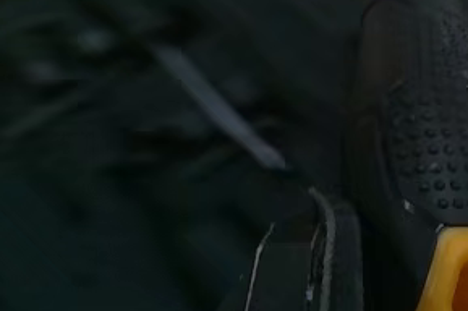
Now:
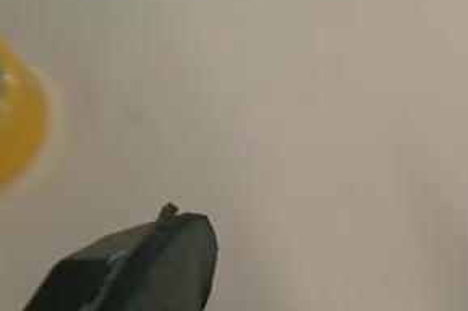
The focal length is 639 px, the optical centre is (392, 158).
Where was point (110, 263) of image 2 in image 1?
on the gripper
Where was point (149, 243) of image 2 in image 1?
on the gripper
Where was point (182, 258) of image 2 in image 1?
on the gripper
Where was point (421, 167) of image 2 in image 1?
out of view
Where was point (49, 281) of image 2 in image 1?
on the gripper
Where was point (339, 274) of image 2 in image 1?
out of view
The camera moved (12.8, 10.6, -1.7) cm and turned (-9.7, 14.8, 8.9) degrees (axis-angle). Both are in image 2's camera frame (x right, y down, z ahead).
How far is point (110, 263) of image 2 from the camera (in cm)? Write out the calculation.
Same point in image 1: it moves with the camera, so can't triangulate
Estimated depth ≈ 7.0 cm
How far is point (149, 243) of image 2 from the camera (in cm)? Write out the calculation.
Same point in image 1: it moves with the camera, so can't triangulate
Estimated depth ≈ 7.7 cm
